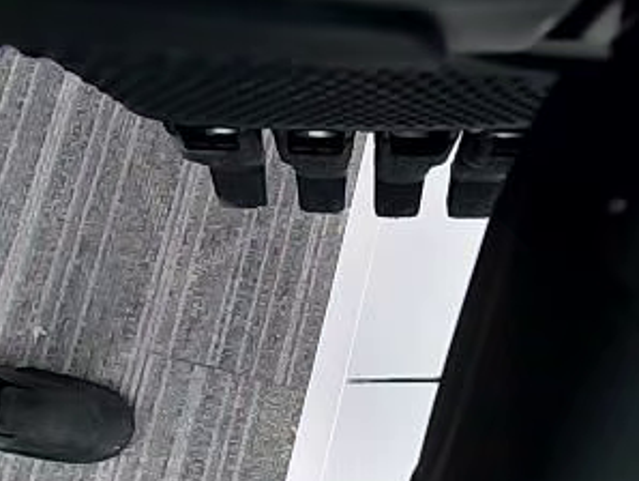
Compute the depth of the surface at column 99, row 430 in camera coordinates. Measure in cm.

~53.7 cm.

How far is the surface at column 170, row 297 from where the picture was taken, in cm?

~59.4 cm.

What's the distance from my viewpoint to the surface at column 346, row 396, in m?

~0.526 m.

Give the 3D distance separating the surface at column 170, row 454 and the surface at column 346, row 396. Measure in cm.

~17.3 cm.

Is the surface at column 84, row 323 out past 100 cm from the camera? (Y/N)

N.

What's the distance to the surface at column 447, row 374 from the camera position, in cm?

~6.3 cm.

